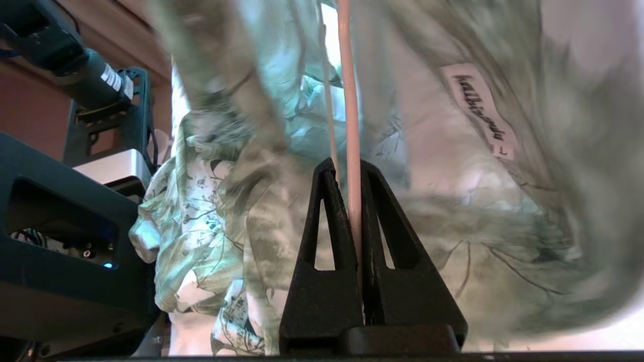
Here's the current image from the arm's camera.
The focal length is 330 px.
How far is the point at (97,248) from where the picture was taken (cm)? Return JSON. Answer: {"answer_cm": 46.0}
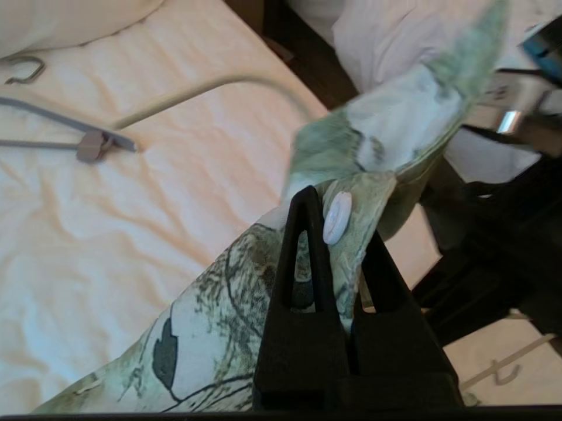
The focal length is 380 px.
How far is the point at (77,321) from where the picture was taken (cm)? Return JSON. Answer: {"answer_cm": 37.9}
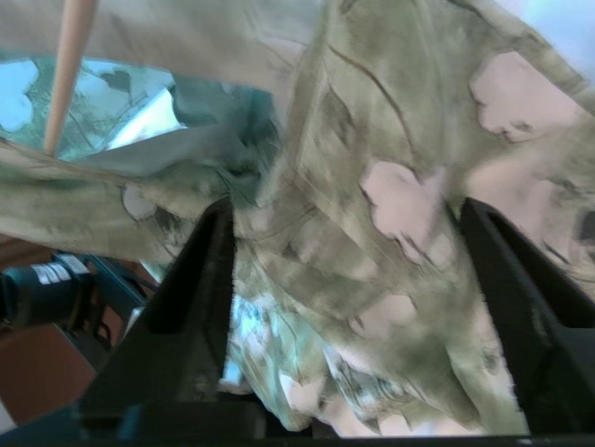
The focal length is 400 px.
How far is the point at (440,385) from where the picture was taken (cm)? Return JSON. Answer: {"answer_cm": 21.9}
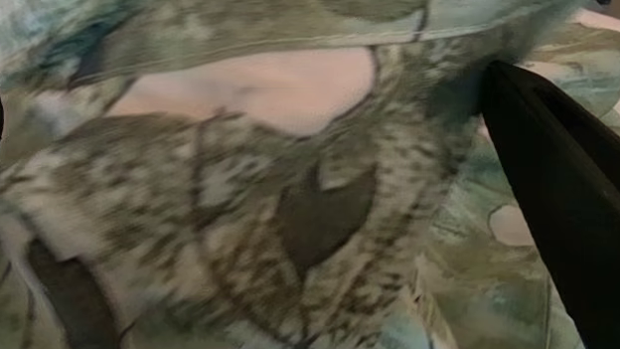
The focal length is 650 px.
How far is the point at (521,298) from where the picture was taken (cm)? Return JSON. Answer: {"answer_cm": 27.7}
